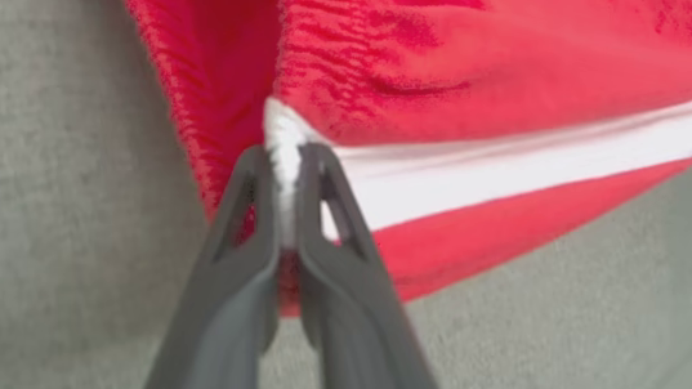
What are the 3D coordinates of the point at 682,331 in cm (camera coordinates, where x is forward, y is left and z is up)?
(27.6, -13.8, -5.6)

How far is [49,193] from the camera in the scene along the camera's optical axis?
5.25 inches

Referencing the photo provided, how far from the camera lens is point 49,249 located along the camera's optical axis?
5.18 inches

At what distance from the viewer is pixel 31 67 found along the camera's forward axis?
135 mm

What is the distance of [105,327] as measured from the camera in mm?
136

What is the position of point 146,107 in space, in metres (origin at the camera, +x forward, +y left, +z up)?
(0.151, 0.049, 0.021)

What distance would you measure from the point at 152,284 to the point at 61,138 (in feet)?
0.127

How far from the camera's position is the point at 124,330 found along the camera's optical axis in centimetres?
13.8

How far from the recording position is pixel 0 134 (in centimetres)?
12.9

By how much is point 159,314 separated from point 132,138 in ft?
0.135

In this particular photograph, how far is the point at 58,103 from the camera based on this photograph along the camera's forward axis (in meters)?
0.138

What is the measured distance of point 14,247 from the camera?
0.127 meters

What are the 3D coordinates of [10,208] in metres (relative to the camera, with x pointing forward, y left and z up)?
(0.128, 0.069, -0.003)

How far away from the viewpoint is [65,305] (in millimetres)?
131
